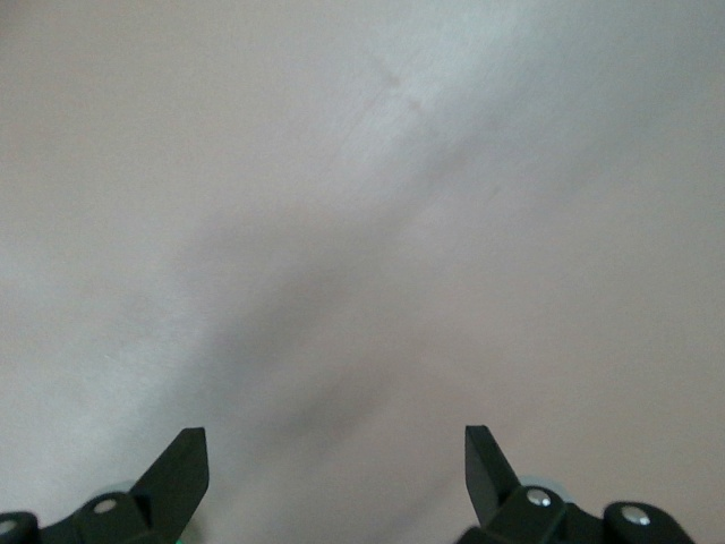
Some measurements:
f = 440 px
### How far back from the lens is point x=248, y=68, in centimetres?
28.6 cm

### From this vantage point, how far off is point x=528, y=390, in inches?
13.5 in

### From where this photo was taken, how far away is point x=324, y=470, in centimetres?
34.8 cm

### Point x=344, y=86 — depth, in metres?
0.291 m

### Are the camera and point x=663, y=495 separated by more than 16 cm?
yes

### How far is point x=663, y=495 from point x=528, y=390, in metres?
0.159 m

